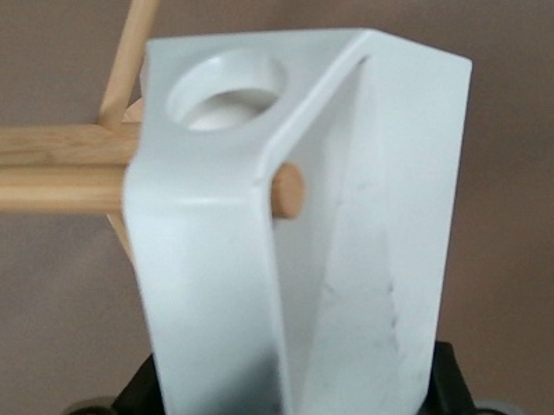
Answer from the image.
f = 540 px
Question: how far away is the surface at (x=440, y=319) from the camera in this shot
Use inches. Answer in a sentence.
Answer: The camera is separated from the surface at (x=440, y=319) by 15.2 in.

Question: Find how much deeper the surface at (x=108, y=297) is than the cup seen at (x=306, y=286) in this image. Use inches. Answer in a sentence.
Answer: Behind the cup seen at (x=306, y=286), at a greater camera distance, sits the surface at (x=108, y=297), by 10.8 in.

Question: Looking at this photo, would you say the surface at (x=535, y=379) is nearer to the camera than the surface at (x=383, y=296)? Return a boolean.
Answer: false

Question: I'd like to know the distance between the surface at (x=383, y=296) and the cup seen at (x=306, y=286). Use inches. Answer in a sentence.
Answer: The surface at (x=383, y=296) and the cup seen at (x=306, y=286) sit about 0.8 in from each other.

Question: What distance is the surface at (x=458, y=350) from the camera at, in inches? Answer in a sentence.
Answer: From the viewpoint of this photo, the surface at (x=458, y=350) is 15.3 in away.

